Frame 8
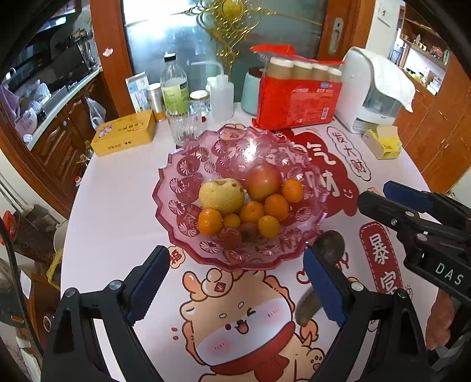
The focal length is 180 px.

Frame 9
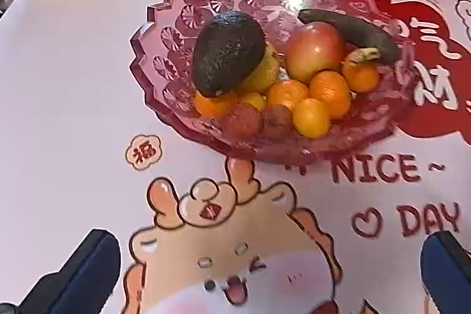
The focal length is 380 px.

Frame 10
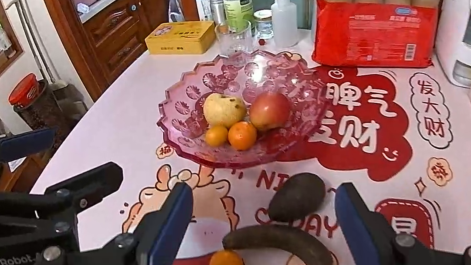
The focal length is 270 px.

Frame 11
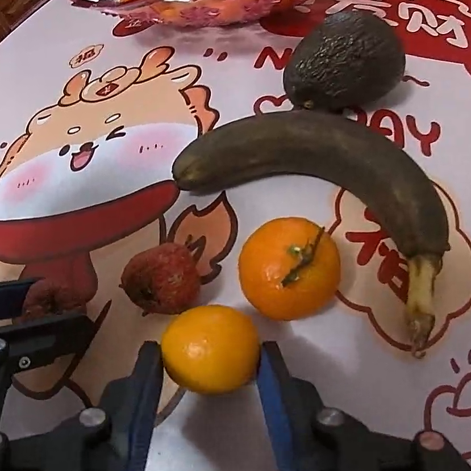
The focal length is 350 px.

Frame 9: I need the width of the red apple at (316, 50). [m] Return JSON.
{"value_m": 0.063}
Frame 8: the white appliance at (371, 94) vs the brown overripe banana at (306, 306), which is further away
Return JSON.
{"value": "white appliance"}
